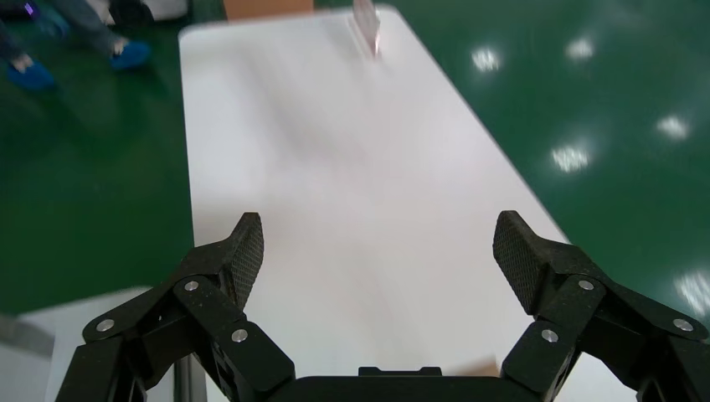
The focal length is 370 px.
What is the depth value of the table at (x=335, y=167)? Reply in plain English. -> Maybe 0.67 m.
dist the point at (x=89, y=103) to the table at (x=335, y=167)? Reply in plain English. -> About 1.82 m apart.
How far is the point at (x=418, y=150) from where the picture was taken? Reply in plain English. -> The point at (x=418, y=150) sits about 0.68 m away.
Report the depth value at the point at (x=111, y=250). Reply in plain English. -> Depth: 1.39 m.
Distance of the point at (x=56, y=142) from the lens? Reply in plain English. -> 1.70 m from the camera.
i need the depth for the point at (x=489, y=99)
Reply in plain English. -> I'd estimate 1.73 m.
